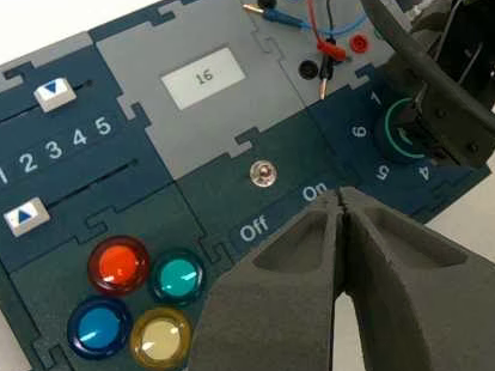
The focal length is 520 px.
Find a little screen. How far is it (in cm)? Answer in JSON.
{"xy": [202, 78], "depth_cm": 33.8}
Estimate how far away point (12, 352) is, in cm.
29.0
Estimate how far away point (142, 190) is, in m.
0.308
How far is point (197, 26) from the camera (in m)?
0.347
